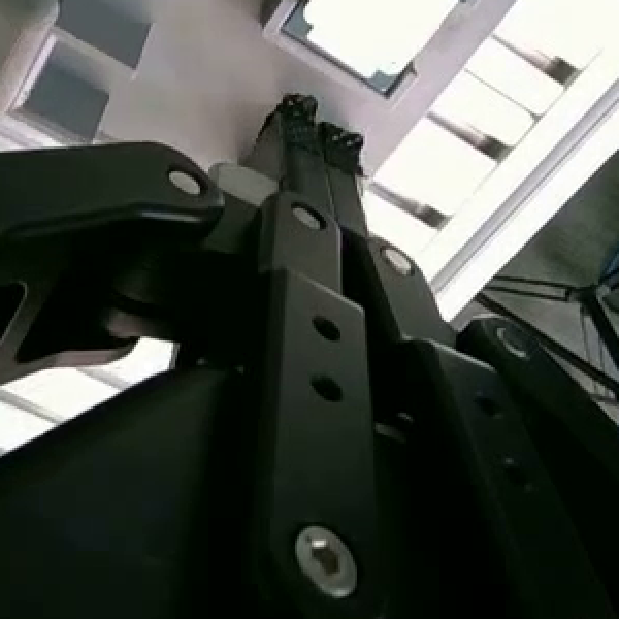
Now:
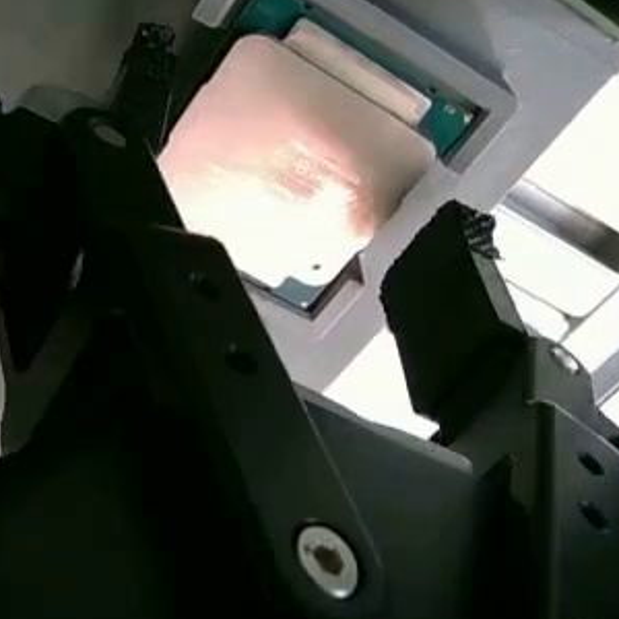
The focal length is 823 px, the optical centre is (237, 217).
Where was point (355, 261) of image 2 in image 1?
[413, 62]
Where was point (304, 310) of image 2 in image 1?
[383, 93]
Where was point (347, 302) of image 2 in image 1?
[406, 89]
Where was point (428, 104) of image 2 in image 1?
out of view
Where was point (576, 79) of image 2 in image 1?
out of view
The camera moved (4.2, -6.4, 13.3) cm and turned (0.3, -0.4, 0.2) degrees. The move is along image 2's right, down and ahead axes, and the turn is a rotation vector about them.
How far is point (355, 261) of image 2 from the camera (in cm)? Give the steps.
Match in image 1: (413, 62)
Lens distortion: small
Without the rotation = (413, 62) rotated by (-0.3, 0.4, -0.2) degrees = (418, 66)
Shift in y = 66 - 261 = -195 px
Pixels from centre = 66 - 217 = -151 px
Depth = (focal length * move down - pixels from centre * move ahead) / shift = (823 * (-6.4) - (-151) * 13.3) / (-195) = (-5267.2 - (-2008.3)) / (-195) = -3258.9 / (-195) = 16.7 cm
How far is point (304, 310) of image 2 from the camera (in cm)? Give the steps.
Match in image 1: (383, 93)
Lens distortion: small
Without the rotation = (383, 93) rotated by (-0.3, 0.4, -0.2) degrees = (388, 97)
Shift in y = 97 - 310 = -213 px
Pixels from centre = 97 - 217 = -120 px
Depth = (focal length * move down - pixels from centre * move ahead) / shift = (823 * (-6.4) - (-120) * 13.3) / (-213) = (-5267.2 - (-1596)) / (-213) = -3671.2 / (-213) = 17.2 cm
